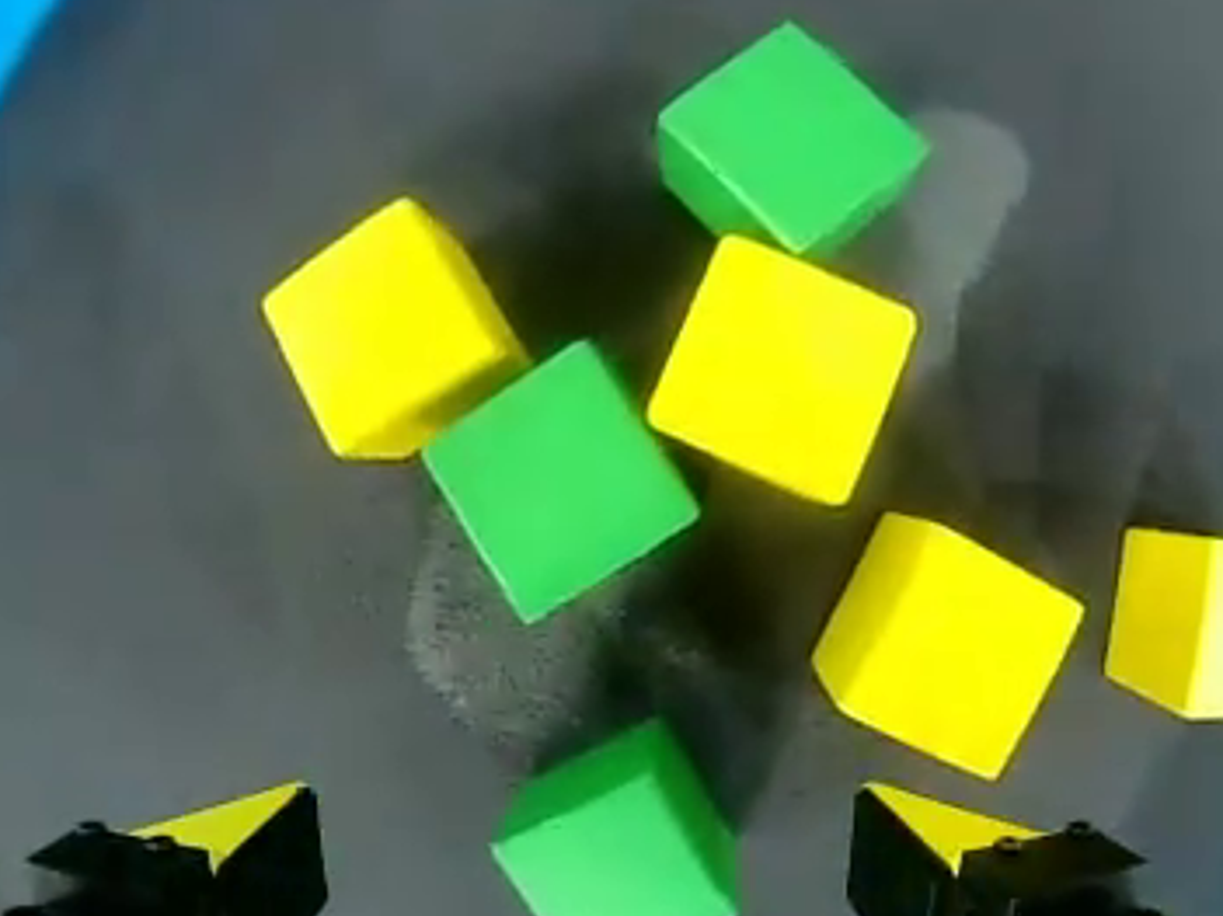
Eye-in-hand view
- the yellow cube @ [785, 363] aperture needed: 28 mm
